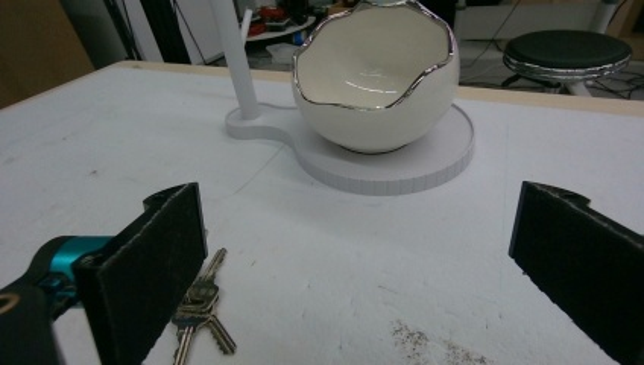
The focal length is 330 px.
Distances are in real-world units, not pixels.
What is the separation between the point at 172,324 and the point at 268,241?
79mm

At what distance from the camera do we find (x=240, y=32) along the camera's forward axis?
318 mm

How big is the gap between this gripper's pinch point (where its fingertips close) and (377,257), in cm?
11.7

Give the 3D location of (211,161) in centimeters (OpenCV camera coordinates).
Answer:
(-10.9, -2.0, 32.7)

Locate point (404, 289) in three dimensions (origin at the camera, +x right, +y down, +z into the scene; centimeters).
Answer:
(5.0, 6.5, 19.8)

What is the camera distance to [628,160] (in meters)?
0.268

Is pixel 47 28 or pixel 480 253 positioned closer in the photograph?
pixel 480 253

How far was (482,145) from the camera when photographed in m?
0.304

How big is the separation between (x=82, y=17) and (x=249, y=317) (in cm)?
216.3

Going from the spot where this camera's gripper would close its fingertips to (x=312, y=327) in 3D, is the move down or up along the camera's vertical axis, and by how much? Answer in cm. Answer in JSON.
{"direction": "down", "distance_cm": 7.5}

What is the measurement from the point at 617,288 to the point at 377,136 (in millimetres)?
191

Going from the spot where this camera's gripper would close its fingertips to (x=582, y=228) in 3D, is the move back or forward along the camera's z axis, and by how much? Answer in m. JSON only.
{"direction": "back", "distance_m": 0.042}

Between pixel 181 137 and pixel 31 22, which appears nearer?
pixel 181 137

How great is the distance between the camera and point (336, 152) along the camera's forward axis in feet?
0.969

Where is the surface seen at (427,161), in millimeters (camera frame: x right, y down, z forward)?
(88, -17, 273)

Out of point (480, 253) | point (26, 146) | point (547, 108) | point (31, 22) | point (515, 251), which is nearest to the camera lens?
point (515, 251)

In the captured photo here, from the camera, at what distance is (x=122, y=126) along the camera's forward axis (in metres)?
0.406

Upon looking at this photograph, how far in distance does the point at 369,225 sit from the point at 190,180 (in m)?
0.173

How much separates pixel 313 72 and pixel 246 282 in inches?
7.48

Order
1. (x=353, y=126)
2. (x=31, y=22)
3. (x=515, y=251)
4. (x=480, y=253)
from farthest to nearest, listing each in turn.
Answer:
(x=31, y=22), (x=353, y=126), (x=480, y=253), (x=515, y=251)

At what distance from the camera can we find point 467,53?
1896 mm

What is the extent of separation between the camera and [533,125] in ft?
1.055

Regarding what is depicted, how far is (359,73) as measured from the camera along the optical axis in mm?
321

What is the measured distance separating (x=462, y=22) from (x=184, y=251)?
2133mm

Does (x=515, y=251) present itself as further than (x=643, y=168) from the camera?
No

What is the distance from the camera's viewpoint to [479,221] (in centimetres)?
23.3

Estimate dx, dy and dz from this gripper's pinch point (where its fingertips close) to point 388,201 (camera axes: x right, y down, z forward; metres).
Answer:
(0.043, 0.009, 0.147)
